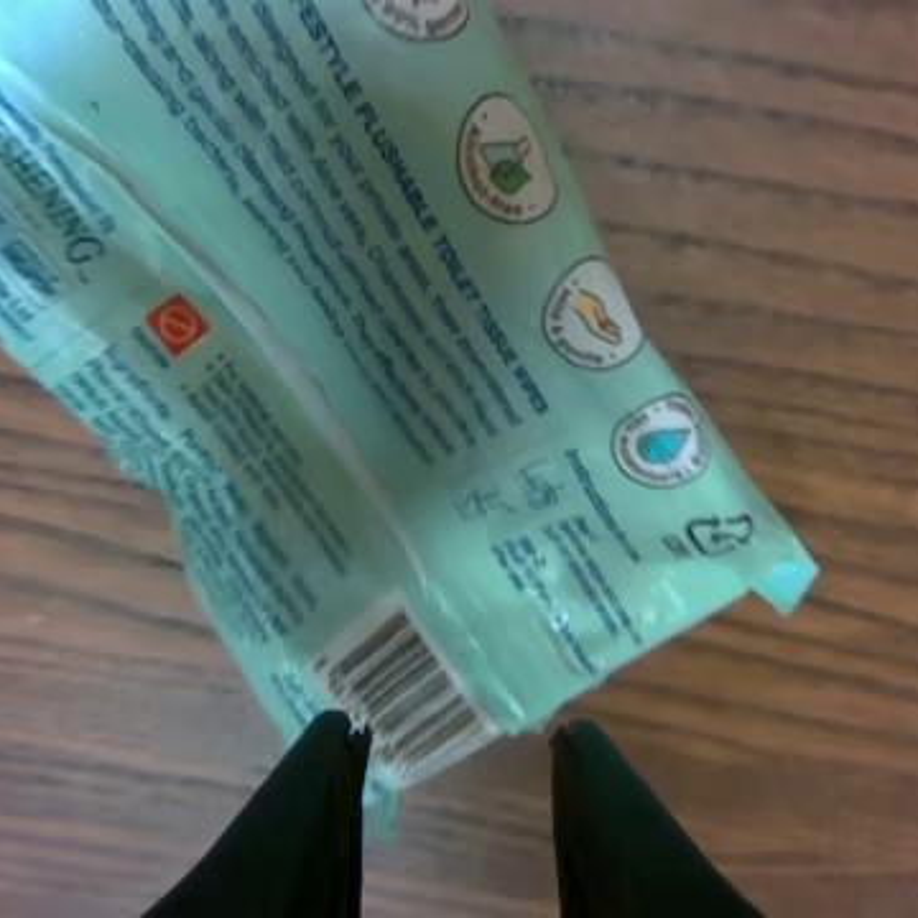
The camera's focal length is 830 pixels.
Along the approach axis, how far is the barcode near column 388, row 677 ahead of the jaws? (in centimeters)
Looks like 2.4 centimeters.
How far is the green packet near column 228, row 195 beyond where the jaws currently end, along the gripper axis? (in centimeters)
3.2 centimeters in the pointing direction.
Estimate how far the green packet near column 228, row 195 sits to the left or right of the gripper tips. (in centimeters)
Around 3.1 centimeters to the left.
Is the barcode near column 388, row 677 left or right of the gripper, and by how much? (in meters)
0.013 meters to the left to line up with the barcode near column 388, row 677.
